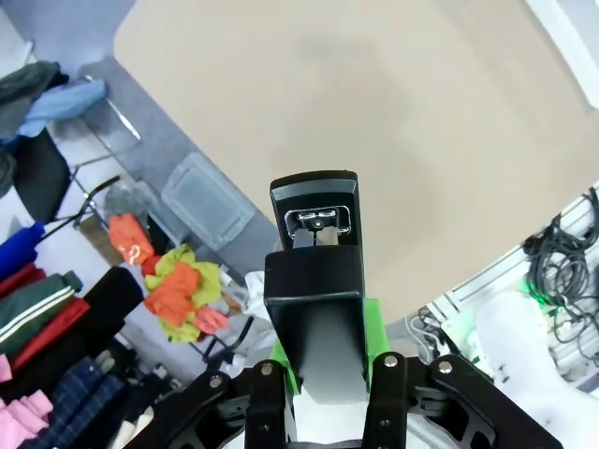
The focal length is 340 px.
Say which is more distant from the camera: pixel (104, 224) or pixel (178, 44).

pixel (104, 224)

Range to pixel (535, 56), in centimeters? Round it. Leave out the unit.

29

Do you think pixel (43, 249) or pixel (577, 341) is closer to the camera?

pixel (577, 341)

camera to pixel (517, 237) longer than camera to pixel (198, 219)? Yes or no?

no

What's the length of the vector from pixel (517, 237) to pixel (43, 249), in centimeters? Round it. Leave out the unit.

265

